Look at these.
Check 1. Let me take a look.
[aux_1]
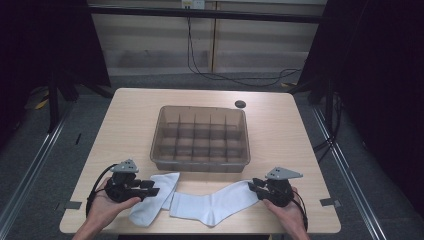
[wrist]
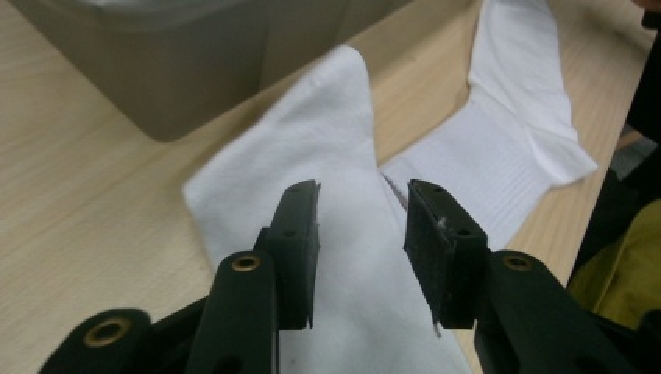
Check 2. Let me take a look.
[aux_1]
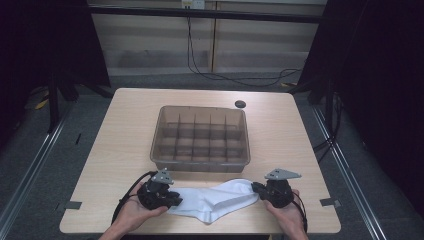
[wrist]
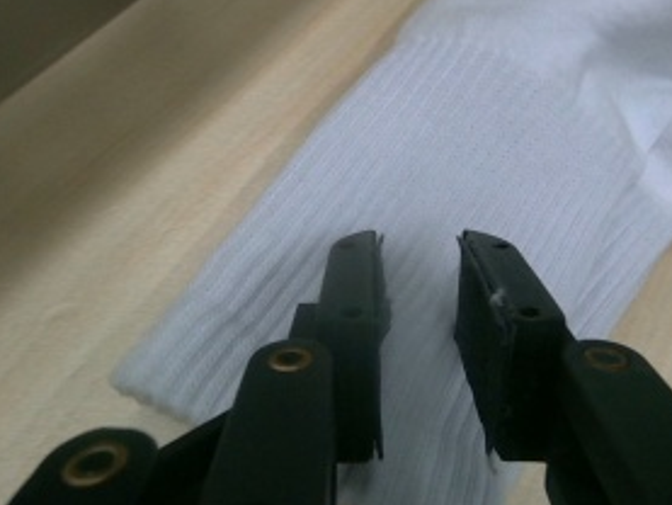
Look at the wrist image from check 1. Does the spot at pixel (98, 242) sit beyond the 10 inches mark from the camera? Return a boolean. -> false
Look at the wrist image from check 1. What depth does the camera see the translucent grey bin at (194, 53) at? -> around 4.7 inches
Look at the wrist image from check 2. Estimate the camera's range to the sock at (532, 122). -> around 4.6 inches
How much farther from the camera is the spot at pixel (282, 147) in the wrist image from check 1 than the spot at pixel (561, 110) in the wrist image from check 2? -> 1.6 inches
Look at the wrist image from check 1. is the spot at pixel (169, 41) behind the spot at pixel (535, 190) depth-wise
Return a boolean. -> false
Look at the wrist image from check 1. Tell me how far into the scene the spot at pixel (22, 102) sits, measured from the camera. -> around 5.8 inches
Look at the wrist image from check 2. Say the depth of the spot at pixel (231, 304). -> around 3.8 inches
